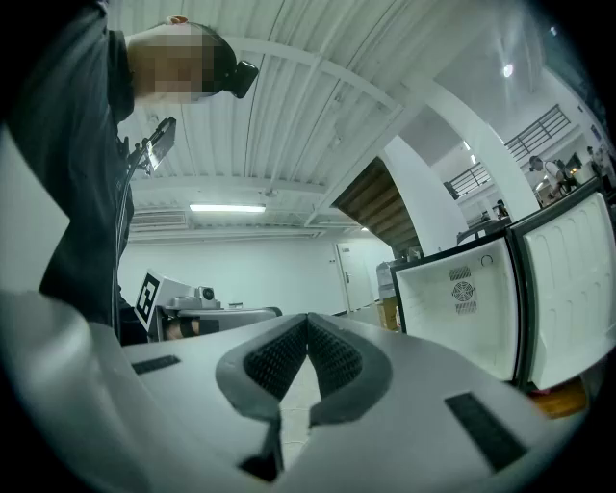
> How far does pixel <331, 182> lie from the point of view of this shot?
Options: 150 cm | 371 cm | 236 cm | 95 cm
236 cm
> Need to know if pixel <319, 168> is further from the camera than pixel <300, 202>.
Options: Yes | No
No
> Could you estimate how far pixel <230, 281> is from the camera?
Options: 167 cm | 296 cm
296 cm
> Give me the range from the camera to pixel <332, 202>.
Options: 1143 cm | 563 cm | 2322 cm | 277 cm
277 cm
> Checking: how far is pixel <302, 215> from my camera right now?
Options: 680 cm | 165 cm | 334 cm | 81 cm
334 cm
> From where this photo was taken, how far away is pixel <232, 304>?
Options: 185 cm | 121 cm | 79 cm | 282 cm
282 cm
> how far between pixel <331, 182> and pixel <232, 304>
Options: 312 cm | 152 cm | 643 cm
312 cm
